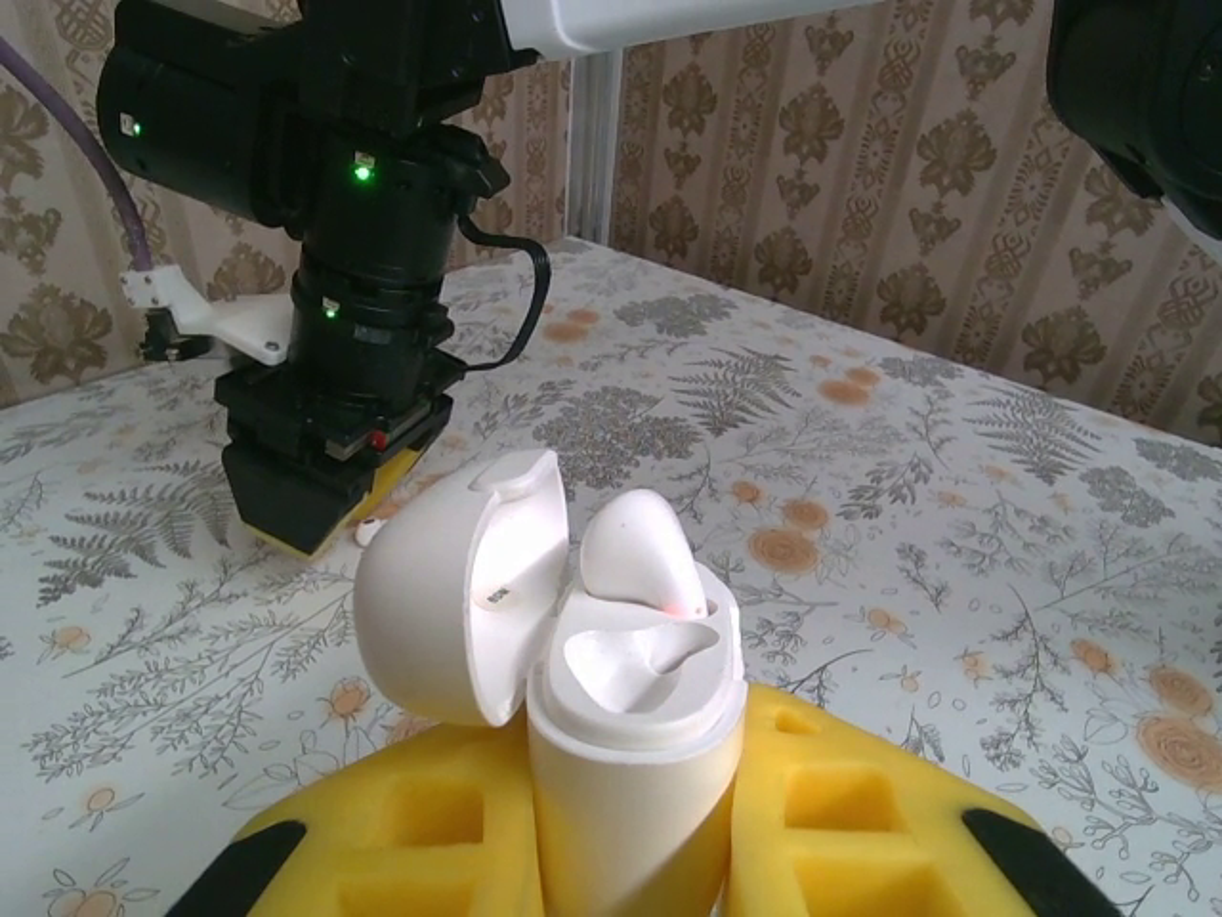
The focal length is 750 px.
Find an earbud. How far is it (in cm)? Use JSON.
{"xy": [638, 558], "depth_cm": 8.3}
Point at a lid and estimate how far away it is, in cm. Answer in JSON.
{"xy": [461, 577], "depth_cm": 6.1}
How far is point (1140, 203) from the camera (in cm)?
58.5
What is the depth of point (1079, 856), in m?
0.284
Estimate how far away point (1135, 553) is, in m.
0.449
